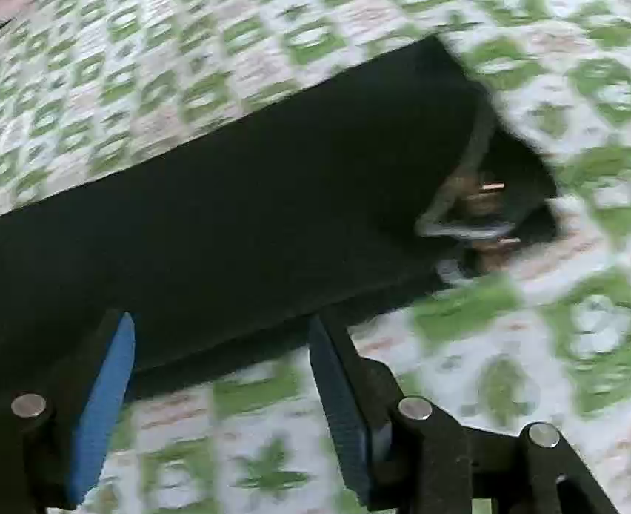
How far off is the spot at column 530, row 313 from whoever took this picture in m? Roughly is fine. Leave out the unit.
0.15
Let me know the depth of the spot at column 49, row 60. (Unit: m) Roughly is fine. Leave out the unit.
0.39
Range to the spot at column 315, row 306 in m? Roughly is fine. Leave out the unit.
0.16
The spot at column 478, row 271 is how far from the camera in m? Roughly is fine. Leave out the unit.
0.16
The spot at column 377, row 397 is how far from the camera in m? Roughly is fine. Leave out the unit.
0.09
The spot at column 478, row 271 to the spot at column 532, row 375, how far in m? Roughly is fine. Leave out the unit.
0.04
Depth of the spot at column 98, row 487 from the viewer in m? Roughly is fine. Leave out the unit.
0.17
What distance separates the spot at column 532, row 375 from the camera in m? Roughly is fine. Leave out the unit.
0.14
